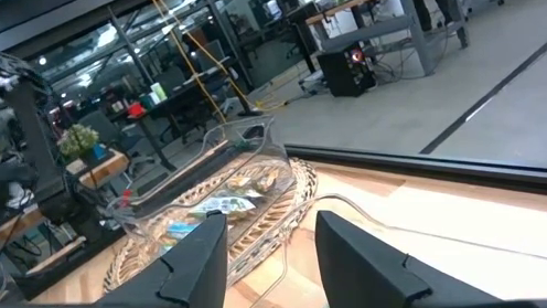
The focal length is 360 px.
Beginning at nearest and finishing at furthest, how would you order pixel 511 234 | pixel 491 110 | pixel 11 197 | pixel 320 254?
pixel 320 254 < pixel 511 234 < pixel 11 197 < pixel 491 110

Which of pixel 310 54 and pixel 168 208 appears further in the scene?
pixel 310 54

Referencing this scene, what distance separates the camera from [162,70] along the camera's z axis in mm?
4736

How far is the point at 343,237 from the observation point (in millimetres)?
86

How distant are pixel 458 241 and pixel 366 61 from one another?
12.077 ft

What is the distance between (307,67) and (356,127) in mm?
2737

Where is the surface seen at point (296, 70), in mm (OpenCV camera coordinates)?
(336, -1286, 5653)

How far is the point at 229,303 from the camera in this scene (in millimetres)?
380

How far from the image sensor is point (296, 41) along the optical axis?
530.4 centimetres

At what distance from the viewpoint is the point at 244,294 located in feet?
1.257

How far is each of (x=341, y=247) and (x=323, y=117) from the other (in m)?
3.690

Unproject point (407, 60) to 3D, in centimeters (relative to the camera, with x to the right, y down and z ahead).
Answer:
(132.4, -92.8, 372.1)

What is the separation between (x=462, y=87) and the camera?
9.334 ft

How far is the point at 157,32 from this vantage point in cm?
468.6

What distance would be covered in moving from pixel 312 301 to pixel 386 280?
11.40 inches

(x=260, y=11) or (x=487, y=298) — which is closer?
(x=487, y=298)

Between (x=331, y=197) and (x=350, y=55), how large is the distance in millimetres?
3436

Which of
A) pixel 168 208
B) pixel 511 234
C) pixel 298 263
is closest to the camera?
pixel 511 234

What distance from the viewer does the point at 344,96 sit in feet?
13.116

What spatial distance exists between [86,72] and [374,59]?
3453mm

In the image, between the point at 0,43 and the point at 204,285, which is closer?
the point at 204,285

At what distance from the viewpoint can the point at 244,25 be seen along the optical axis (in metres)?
5.043

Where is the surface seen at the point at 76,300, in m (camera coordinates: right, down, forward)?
(-0.316, 0.236, 0.543)
